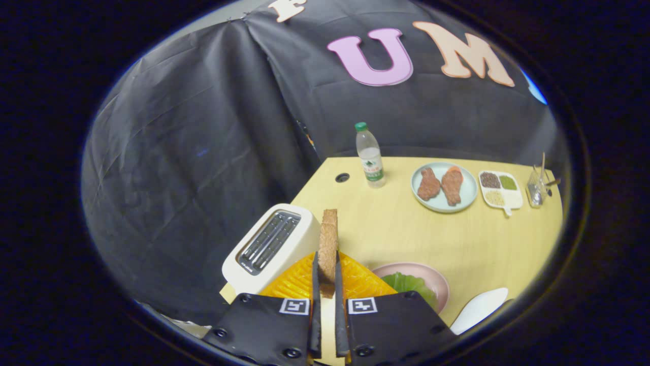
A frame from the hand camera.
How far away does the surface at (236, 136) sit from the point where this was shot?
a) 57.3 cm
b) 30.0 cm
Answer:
a) 57.3 cm
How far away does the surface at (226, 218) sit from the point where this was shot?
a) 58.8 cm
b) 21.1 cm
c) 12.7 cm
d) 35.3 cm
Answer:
a) 58.8 cm
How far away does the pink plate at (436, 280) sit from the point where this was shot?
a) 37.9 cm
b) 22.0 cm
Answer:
b) 22.0 cm
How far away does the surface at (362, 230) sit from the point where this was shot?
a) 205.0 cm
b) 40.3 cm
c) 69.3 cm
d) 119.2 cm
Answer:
b) 40.3 cm
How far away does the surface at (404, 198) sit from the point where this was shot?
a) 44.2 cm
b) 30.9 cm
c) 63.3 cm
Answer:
a) 44.2 cm
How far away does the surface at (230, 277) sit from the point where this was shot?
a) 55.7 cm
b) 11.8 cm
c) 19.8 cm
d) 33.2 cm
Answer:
c) 19.8 cm
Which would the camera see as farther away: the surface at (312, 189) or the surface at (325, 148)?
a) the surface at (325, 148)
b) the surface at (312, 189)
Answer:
a) the surface at (325, 148)
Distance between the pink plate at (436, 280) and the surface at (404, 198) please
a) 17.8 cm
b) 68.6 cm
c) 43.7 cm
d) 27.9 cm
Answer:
d) 27.9 cm
